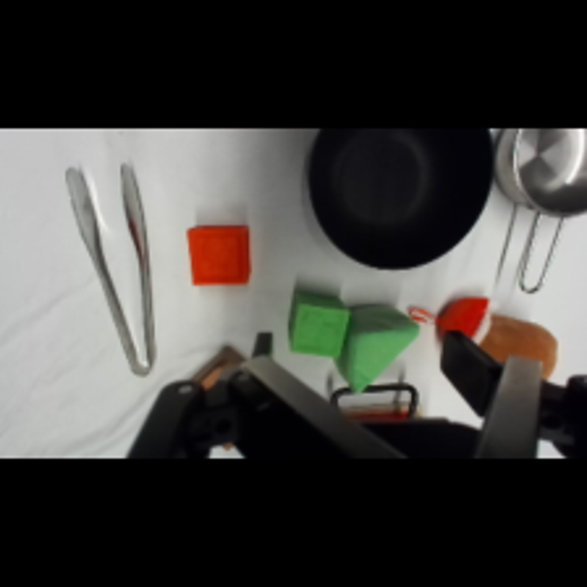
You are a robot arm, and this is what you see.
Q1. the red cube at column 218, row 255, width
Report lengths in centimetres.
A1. 5.7 centimetres.

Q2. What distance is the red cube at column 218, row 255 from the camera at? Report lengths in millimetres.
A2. 316 millimetres.

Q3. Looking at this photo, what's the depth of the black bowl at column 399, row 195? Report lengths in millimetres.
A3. 360 millimetres.

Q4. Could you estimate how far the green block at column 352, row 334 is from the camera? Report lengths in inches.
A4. 13.3 inches.

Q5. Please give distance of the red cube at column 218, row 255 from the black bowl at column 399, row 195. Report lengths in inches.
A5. 8.4 inches.

